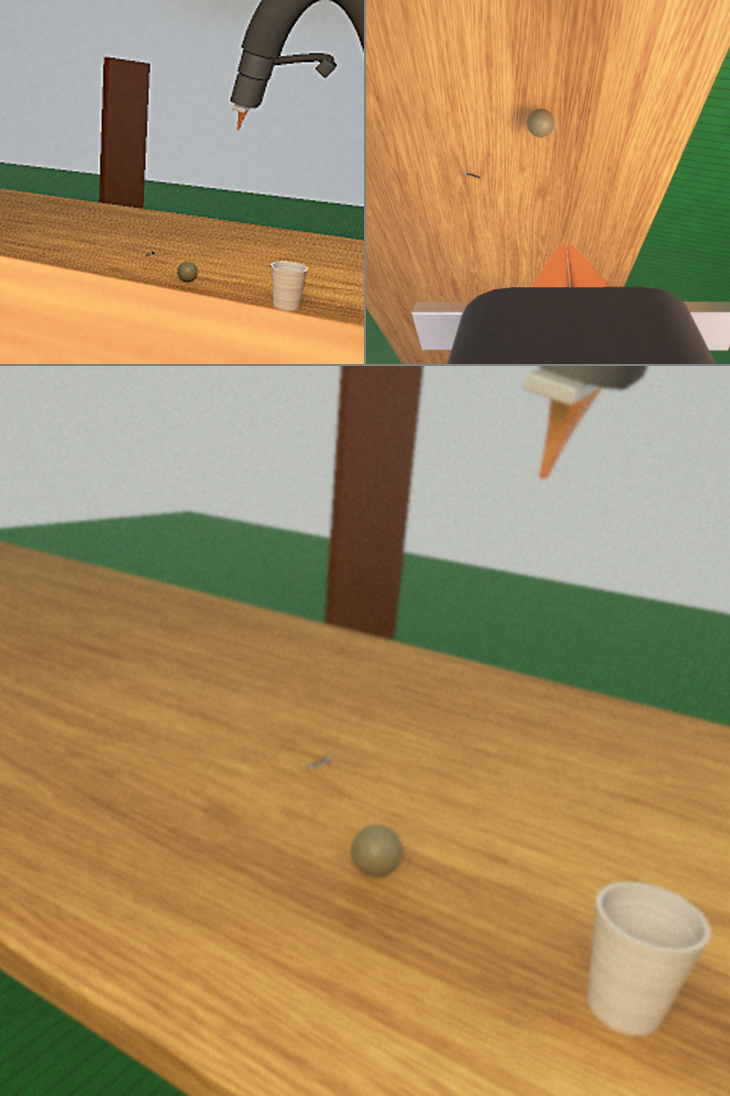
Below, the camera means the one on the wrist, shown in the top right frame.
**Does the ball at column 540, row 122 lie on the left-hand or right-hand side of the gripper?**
Left.

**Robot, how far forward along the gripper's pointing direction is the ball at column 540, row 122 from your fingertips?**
Approx. 30.3 centimetres.

